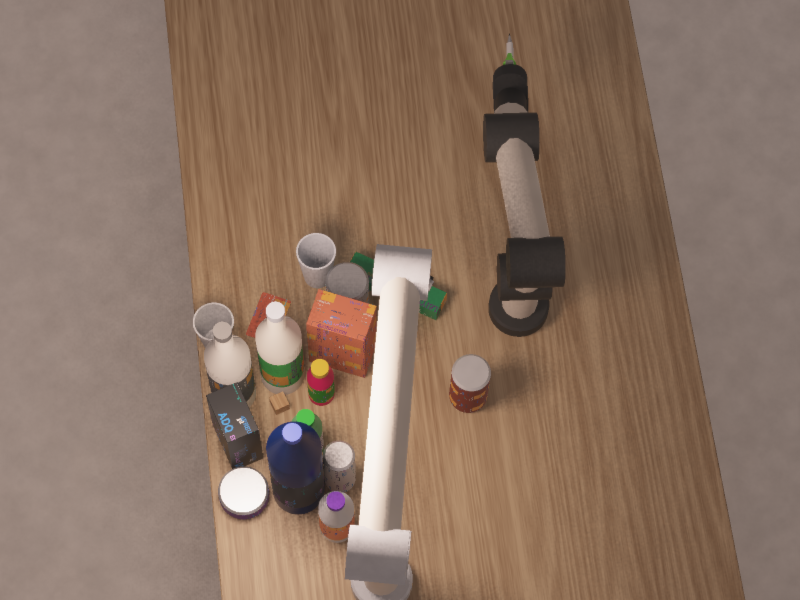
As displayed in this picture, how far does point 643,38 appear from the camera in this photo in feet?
15.14

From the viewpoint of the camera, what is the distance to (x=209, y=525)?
4168 mm

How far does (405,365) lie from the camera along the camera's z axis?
2940 millimetres

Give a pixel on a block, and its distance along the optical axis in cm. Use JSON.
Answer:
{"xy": [279, 403], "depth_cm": 341.5}

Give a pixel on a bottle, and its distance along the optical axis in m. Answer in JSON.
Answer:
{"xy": [296, 467], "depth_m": 3.144}

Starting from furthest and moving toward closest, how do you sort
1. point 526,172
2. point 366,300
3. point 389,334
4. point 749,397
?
point 749,397, point 366,300, point 526,172, point 389,334

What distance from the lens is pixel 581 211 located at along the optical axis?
3587 millimetres

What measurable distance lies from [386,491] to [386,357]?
0.21 m

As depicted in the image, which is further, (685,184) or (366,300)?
(685,184)

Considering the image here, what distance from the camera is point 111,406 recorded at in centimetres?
426.3

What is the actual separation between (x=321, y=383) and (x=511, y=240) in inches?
17.05

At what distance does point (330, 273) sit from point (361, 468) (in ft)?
1.10

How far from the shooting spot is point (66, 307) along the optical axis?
171.09 inches

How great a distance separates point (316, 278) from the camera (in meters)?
3.47

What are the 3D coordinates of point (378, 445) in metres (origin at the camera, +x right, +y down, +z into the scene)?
(-0.031, 0.209, 2.875)

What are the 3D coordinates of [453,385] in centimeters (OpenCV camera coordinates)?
(9.0, 14.4, 335.7)

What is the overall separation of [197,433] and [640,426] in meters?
1.17

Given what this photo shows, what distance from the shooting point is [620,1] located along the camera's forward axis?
374.9 centimetres

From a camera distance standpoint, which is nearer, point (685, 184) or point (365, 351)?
point (365, 351)
